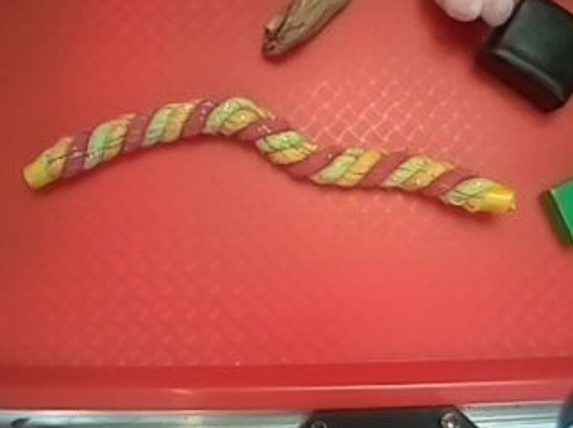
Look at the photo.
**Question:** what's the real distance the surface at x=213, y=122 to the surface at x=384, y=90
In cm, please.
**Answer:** Roughly 8.7 cm

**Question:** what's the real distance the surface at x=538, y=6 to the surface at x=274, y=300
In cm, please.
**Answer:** Roughly 19.3 cm

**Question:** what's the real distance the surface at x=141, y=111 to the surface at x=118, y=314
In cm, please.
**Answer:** Roughly 10.2 cm

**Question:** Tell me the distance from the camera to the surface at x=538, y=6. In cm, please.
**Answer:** Roughly 27.7 cm

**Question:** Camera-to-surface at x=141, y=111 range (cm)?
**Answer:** Roughly 30.3 cm

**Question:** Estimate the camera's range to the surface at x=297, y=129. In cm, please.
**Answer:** Roughly 29.6 cm

